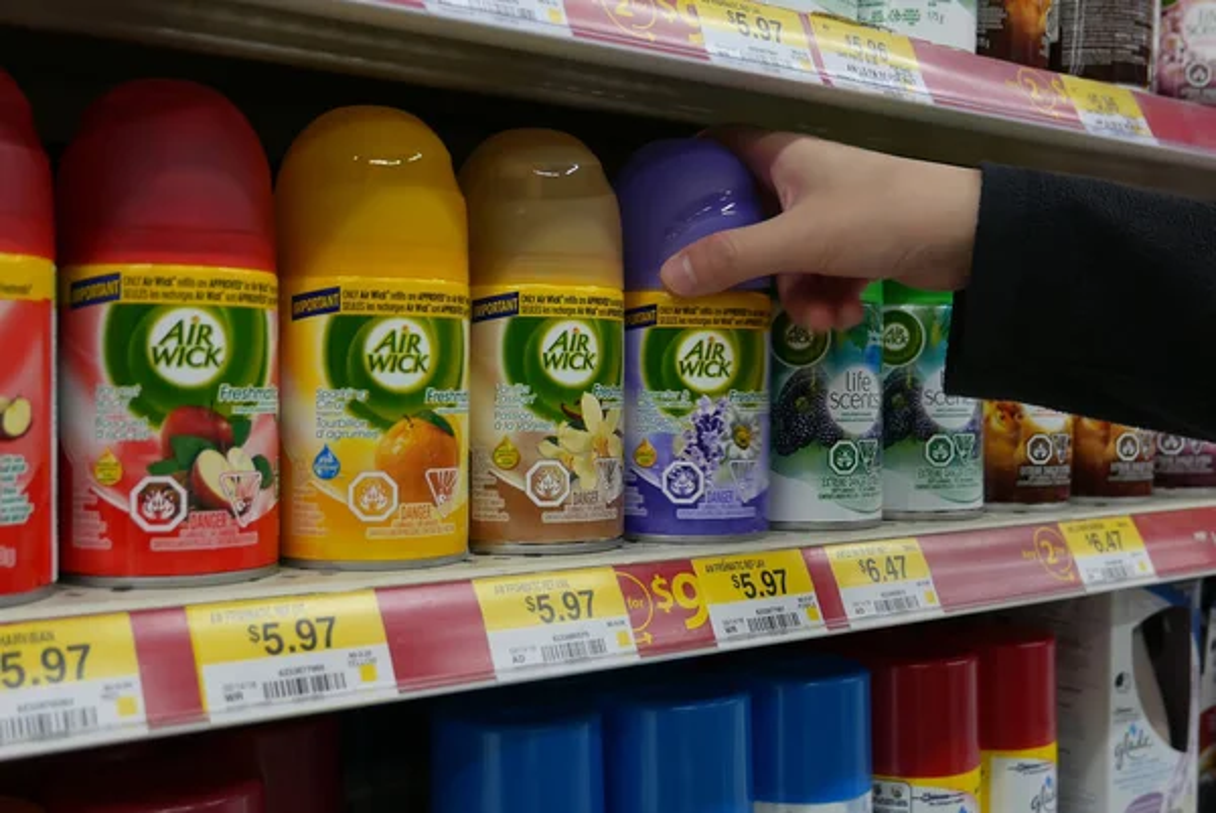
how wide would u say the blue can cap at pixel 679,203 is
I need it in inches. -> 2.6
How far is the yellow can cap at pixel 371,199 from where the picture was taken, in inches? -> 24.3
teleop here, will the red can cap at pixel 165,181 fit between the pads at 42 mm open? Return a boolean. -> False
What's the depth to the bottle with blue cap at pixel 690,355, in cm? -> 68.1
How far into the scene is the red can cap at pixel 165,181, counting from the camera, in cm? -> 57.9
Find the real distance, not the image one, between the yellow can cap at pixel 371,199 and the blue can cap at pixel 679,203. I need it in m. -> 0.130
